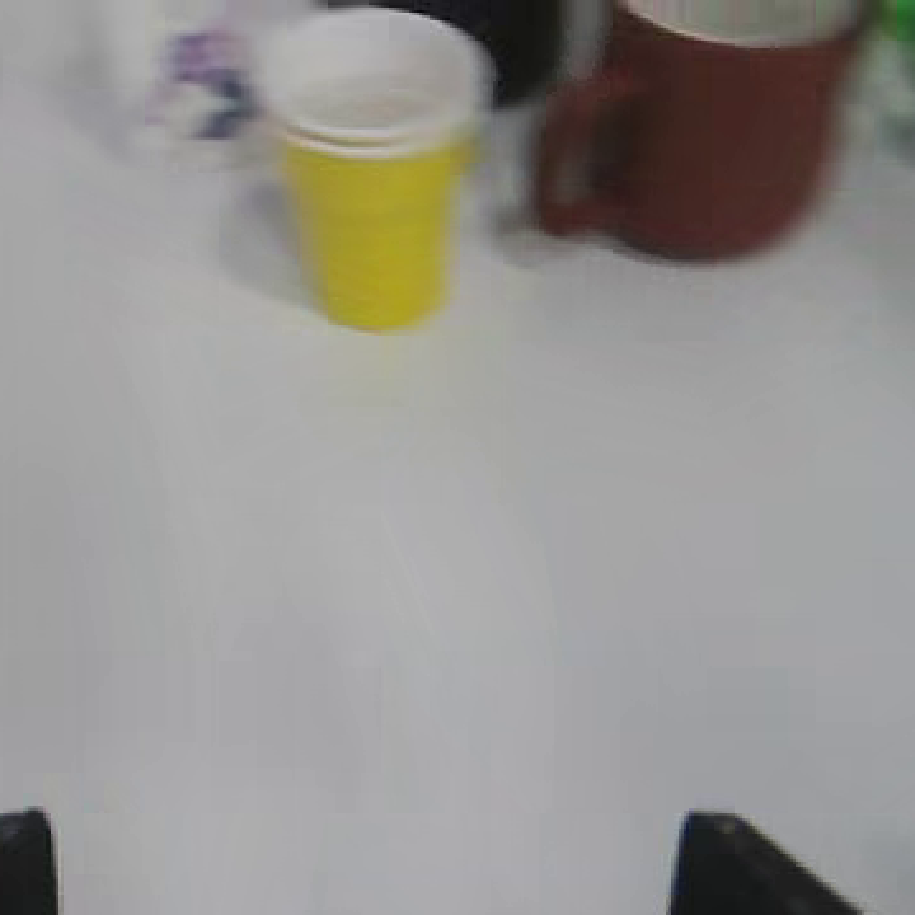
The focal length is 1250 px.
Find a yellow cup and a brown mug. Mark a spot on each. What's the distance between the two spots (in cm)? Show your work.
Yellow cup: at (379, 161), depth: about 37.4 cm
Brown mug: at (710, 125), depth: about 41.0 cm
Offset in the image plane: about 11.1 cm
Depth offset = 41.0 - 37.4 = 3.6 cm
Straight-line distance = sqrt(offset in the image plane^2 + depth offset^2) = sqrt(11.1^2 + 3.6^2) = 11.7 cm
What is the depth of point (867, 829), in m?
0.307
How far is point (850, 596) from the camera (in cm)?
35.3
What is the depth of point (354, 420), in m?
0.406
